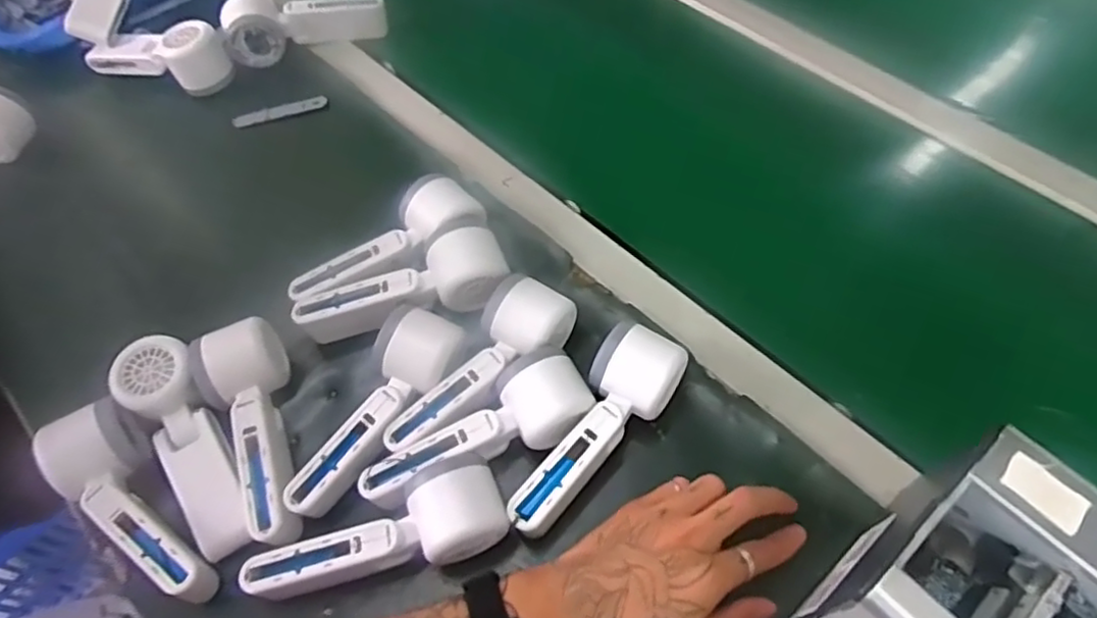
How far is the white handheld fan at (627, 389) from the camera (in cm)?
47.2
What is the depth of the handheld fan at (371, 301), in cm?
54.9
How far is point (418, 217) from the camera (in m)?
0.542
